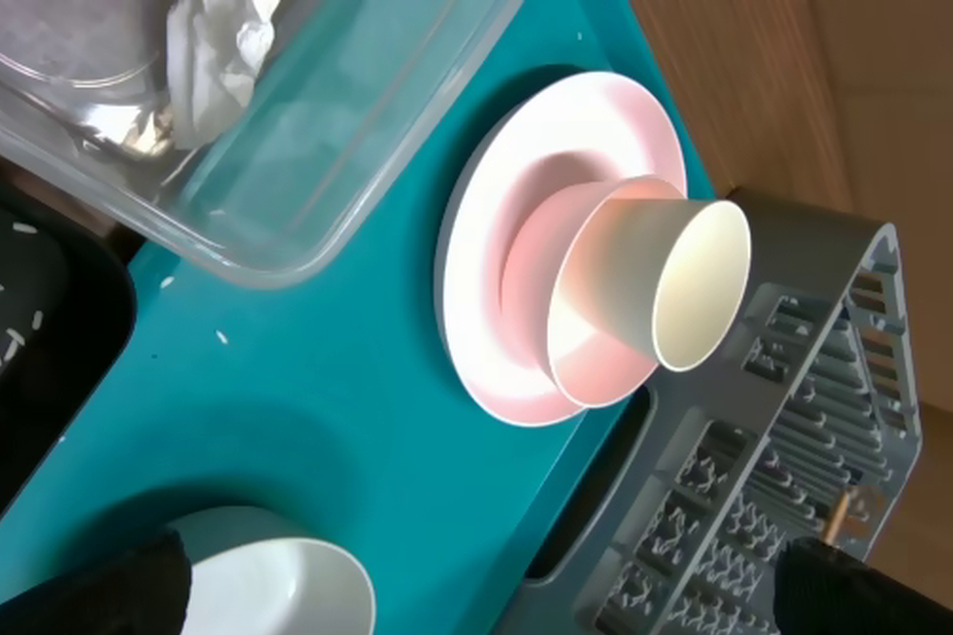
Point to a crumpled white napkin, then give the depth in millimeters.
218,55, 170 mm
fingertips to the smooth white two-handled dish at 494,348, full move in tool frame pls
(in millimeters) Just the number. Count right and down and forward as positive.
Smooth white two-handled dish not found
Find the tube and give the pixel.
No tube in this image
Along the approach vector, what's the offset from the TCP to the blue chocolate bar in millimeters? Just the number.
No blue chocolate bar in view
